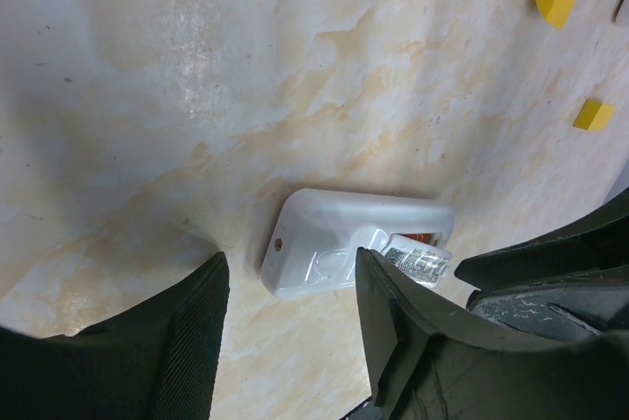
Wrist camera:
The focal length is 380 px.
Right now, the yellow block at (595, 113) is 33.7 centimeters from the gripper tips.
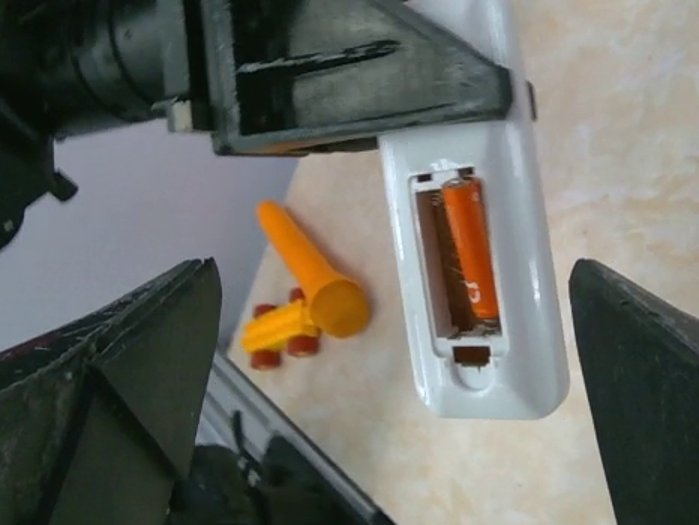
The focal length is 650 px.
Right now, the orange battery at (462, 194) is 4.8 centimeters from the gripper tips.
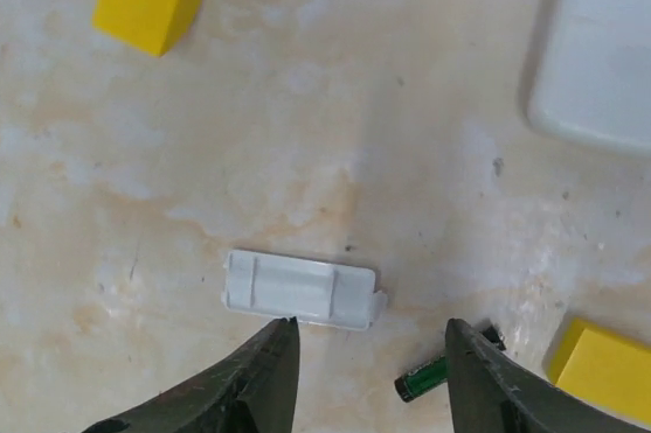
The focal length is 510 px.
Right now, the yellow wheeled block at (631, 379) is 9.7 centimeters from the gripper tips.
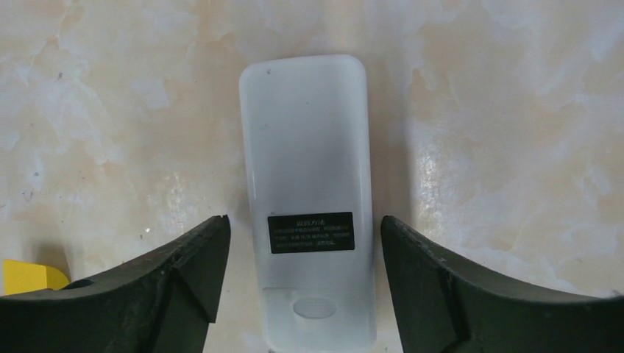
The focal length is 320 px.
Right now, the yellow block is 14.6 centimeters from the gripper tips.
